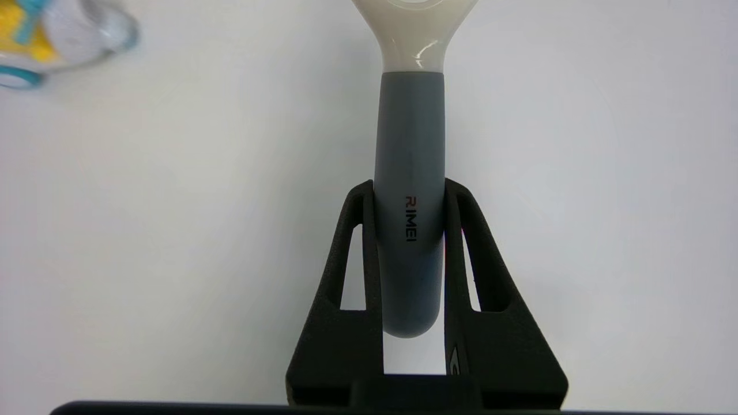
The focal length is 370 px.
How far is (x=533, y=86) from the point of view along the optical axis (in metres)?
0.259

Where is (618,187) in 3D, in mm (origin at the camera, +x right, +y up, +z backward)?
(167, 15, -247)

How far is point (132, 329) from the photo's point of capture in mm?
217

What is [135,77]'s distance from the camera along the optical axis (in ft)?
0.819

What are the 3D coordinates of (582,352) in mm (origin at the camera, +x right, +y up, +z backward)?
(126, -85, -220)

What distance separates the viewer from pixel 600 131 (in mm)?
255

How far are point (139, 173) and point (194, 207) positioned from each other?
0.141ft

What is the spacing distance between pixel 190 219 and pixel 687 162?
1.093ft

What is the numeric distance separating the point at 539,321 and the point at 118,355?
0.248 m

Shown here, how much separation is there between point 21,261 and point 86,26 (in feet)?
0.490

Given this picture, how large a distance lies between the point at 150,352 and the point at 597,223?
28.7 cm

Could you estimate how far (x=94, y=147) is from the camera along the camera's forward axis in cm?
24.0

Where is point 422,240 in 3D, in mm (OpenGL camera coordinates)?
(18, -11, -128)

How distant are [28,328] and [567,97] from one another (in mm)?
372

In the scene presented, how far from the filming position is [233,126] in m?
0.246

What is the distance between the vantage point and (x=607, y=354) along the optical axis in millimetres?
222

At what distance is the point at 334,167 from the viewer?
24.2 cm

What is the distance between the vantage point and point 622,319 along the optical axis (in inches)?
8.98
